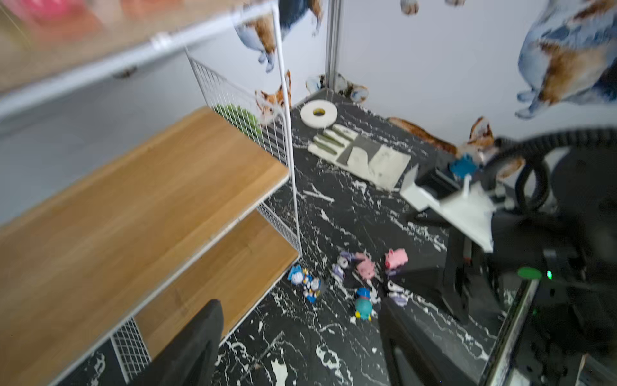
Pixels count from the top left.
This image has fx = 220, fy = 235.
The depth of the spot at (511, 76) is 0.466 m.
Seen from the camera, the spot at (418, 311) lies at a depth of 0.393 m.
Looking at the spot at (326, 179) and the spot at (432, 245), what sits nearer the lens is the spot at (432, 245).
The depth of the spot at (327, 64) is 0.776 m.
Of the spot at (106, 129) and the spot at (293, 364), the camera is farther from the spot at (106, 129).
